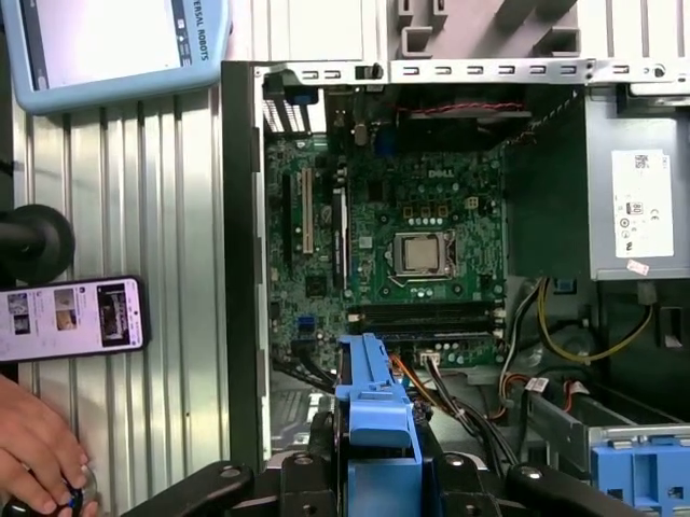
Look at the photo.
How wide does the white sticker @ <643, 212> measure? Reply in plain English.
The white sticker @ <643, 212> has a width of 42mm.
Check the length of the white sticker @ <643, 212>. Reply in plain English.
The estimated length of the white sticker @ <643, 212> is 77mm.
